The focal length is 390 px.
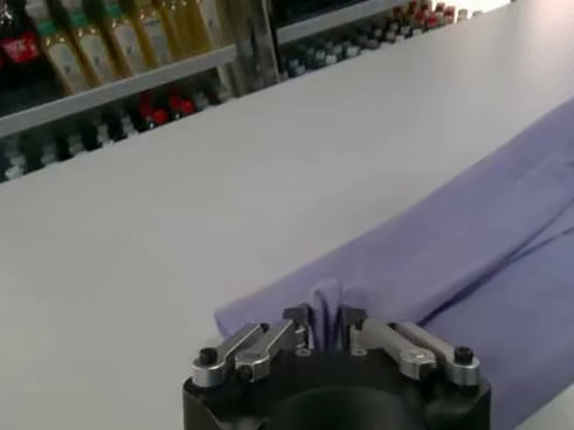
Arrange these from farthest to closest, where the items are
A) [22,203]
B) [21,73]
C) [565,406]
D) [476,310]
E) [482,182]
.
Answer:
[21,73] → [22,203] → [482,182] → [476,310] → [565,406]

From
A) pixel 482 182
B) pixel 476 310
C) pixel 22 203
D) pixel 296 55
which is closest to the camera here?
pixel 476 310

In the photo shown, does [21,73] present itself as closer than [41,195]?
No

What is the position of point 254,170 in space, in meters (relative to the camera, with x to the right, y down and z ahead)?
(-0.036, -0.050, 0.431)

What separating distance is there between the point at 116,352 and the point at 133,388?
36mm

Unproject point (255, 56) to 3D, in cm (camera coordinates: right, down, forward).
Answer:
(-8.1, -41.1, 101.1)

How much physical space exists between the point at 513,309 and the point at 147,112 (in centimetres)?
108.4

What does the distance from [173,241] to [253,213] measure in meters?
0.08

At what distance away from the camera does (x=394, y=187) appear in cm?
36.9

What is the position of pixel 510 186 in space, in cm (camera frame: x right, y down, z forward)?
(19.2, -2.5, 32.4)

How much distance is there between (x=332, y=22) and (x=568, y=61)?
76.6cm

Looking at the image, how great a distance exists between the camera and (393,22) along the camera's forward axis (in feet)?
4.65

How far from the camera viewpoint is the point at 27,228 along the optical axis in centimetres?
41.0

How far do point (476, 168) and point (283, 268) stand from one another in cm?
19.6

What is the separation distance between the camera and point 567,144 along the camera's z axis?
0.34 meters

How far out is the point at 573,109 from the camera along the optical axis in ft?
1.22

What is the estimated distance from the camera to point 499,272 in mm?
271

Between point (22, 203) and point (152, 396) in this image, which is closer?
point (152, 396)

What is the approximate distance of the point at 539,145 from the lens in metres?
0.35

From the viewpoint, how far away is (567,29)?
1.971 feet

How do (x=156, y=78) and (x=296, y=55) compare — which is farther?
(x=296, y=55)

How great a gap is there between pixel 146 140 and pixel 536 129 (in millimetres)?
455

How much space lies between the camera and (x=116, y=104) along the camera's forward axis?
1.15 m
